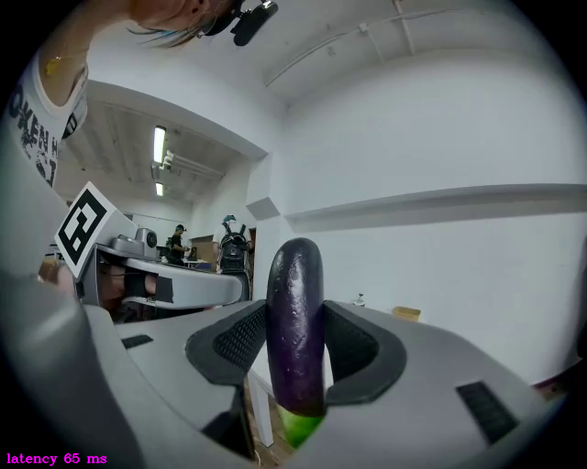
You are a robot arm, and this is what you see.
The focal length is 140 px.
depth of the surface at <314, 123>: 130 cm
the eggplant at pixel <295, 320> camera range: 9 cm
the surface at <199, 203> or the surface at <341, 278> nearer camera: The surface at <341, 278>
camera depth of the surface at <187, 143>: 222 cm
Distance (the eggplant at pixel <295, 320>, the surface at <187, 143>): 374 cm
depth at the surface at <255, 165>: 157 cm
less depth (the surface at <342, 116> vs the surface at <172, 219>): The surface at <342, 116>
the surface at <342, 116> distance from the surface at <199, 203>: 532 cm
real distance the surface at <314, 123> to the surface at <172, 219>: 634 cm
